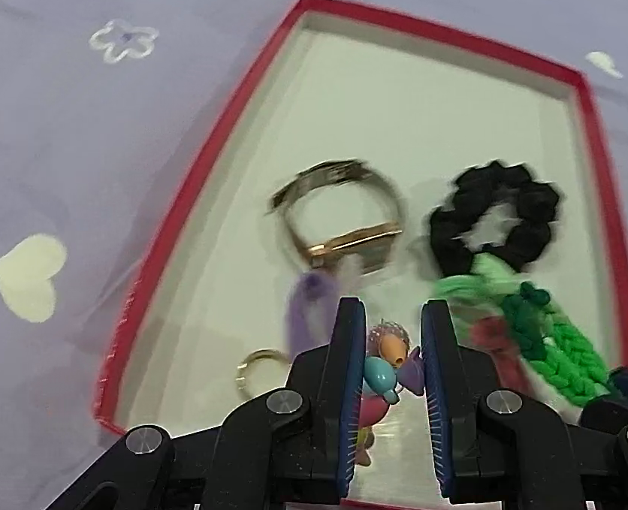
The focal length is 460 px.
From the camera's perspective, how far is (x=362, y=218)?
0.23m

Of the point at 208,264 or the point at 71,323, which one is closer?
the point at 71,323

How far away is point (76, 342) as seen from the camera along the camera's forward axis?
0.17 metres

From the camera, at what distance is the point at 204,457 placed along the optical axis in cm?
7.8

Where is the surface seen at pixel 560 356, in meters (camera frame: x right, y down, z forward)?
(0.087, 0.039, 0.148)

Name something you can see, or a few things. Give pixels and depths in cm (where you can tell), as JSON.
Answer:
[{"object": "shallow red-rimmed box", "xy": [203, 153], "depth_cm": 20.5}, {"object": "colourful bead bracelet", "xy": [387, 367]}, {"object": "black scrunchie", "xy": [496, 221], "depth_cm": 21.5}, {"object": "metal watch", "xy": [338, 213], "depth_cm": 22.5}, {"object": "small gold ring", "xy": [259, 367]}, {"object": "green braided band", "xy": [533, 326]}]

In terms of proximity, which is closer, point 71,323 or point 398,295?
point 71,323

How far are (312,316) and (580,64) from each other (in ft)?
1.00

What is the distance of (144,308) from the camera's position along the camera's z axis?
0.17 metres

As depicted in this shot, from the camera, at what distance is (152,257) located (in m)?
0.18

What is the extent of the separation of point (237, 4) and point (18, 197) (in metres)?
0.19

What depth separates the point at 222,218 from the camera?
0.21 meters

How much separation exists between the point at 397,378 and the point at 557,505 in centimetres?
6.7

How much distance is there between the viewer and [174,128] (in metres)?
0.23

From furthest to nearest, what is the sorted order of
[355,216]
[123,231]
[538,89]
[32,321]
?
[538,89], [355,216], [123,231], [32,321]

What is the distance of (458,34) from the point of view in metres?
0.28

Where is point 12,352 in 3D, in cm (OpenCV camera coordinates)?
(-12.7, 4.4, 16.1)

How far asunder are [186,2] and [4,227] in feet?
0.62
